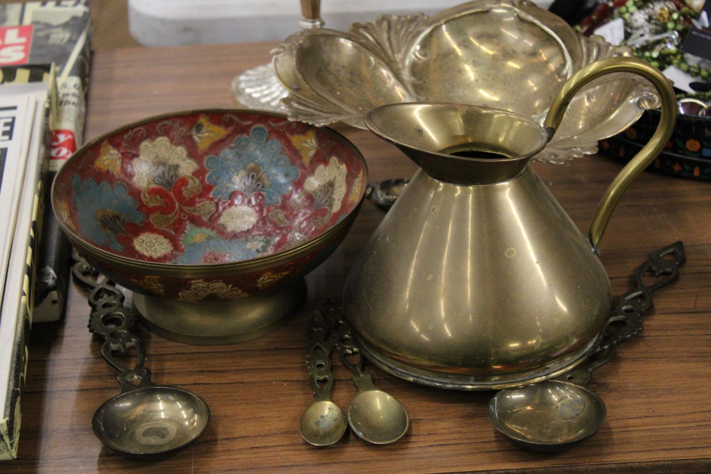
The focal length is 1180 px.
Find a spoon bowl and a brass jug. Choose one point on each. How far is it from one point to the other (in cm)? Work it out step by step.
Spoon bowl: pixel (151, 421), depth ≈ 60.2 cm
Brass jug: pixel (486, 248), depth ≈ 59.6 cm
Difference across the image ≈ 19.2 cm
Depth difference = 60.2 − 59.6 = 0.6 cm
Total distance = √(difference across the image² + depth difference²) = √(19.2² + 0.6²) = 19.2 cm
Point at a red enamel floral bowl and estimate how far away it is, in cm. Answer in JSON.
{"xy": [210, 201], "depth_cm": 76.6}
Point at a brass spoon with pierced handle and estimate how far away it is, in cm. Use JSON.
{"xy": [322, 384], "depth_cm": 63.4}
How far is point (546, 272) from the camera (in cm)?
60.1
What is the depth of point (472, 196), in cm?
59.7
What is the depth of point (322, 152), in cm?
74.0
